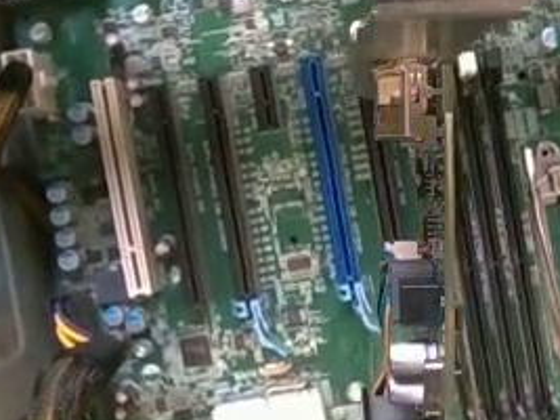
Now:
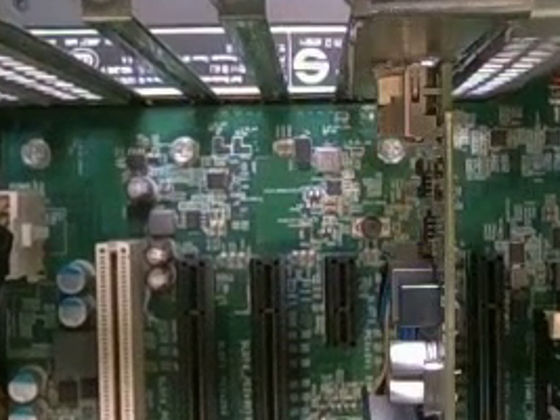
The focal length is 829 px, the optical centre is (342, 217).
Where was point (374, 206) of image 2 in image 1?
[280, 33]
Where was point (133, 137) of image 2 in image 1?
[105, 11]
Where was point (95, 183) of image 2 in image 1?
[84, 47]
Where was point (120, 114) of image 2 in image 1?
out of view
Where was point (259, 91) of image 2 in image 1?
out of view
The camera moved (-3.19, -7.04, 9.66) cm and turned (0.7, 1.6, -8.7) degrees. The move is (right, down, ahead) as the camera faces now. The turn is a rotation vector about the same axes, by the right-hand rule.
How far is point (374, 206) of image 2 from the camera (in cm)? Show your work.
Same point in image 1: (280, 33)
Lens distortion: small
Corrected for the turn = (280, 33) rotated by (-0.7, -1.6, 8.7) degrees = (285, 34)
Parallax in y = 34 − 206 = -172 px
Pixels from centre = 34 − 217 = -183 px
Depth = (focal length × move down − pixels from centre × move ahead) / parallax = (829 × (-7.04) − (-183) × 9.66) / (-172) = (-5836.16 − (-1767.78)) / (-172) = -4068.38 / (-172) = 23.7 cm
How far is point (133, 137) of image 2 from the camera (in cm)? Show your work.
Same point in image 1: (105, 11)
Lens distortion: small
Corrected for the turn = (105, 11) rotated by (-0.7, -1.6, 8.7) degrees = (114, -15)
Parallax in y = -15 − 137 = -152 px
Pixels from centre = -15 − 217 = -232 px
Depth = (focal length × move down − pixels from centre × move ahead) / parallax = (829 × (-7.04) − (-232) × 9.66) / (-152) = (-5836.16 − (-2241.12)) / (-152) = -3595.04 / (-152) = 23.7 cm
